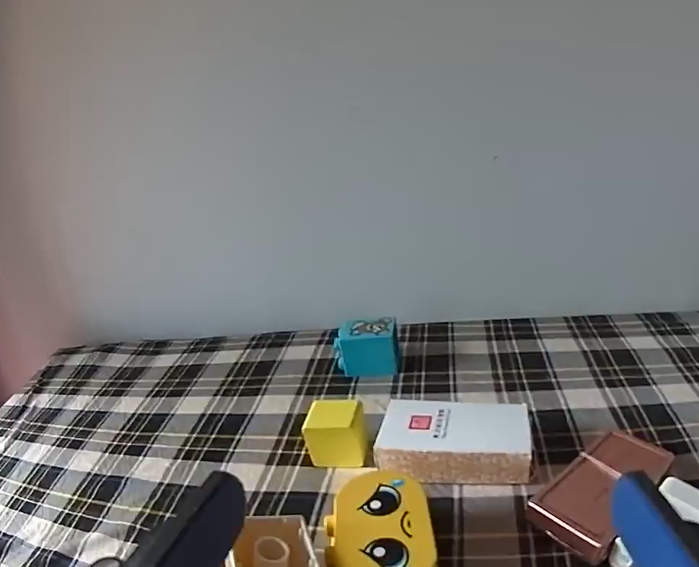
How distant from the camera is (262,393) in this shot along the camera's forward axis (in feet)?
1.01

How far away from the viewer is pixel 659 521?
65mm

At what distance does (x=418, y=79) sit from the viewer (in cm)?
32.3

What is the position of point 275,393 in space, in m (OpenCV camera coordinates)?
(-0.054, 0.076, 0.304)

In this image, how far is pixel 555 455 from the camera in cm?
20.0

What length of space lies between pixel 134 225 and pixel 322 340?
23.1 centimetres

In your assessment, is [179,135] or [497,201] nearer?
[497,201]

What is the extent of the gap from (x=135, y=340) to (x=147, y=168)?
18.0cm

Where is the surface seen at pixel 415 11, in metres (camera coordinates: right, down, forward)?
(0.042, -0.221, 0.304)

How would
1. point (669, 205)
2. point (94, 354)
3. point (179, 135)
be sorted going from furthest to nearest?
1. point (94, 354)
2. point (179, 135)
3. point (669, 205)

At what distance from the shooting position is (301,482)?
0.709 ft

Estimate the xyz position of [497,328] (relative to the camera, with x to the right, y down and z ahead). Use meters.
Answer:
(0.120, 0.035, 0.345)

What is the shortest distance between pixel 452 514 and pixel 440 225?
0.24m

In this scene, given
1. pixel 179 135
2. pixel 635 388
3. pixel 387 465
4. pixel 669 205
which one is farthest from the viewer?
pixel 179 135

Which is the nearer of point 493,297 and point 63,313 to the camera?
point 493,297

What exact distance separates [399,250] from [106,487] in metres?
0.29

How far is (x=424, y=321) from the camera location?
382 mm

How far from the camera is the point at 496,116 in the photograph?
32.0 cm

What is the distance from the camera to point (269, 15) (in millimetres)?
325

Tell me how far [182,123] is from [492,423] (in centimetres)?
35.9

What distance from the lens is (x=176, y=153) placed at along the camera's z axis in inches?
15.02

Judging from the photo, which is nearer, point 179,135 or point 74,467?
point 74,467

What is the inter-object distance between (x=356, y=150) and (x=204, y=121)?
0.471 ft
